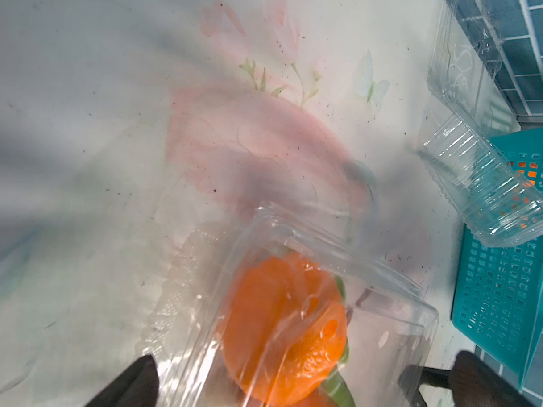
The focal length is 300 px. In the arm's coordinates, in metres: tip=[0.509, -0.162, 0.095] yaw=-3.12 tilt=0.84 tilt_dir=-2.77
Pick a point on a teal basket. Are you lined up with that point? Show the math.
Teal basket: pixel (503, 289)
Going straight down, the gripper lands at: (189, 271)
Gap right in the picture ≈ 0.402 m
Gap up in the picture ≈ -0.147 m
Picture right, in the arm's axes = (cos(yaw), sin(yaw)) = (cos(-3.12), sin(-3.12)) = (-1.000, -0.022)
Picture up, in the arm's axes = (-sin(yaw), cos(yaw)) = (0.022, -1.000)
Move = gap right × picture right + gap up × picture up = 0.402 × (-1.000, -0.022) + (-0.147) × (0.022, -1.000) = (-0.405, 0.138) m
Target = tip + move = (0.509, -0.162) + (-0.405, 0.138) = (0.104, -0.024) m
Distance to move = √((-0.405)² + 0.138²) = 0.428 m
Lined up (within 0.02 m)? 0.428 ≥ 0.02, so no
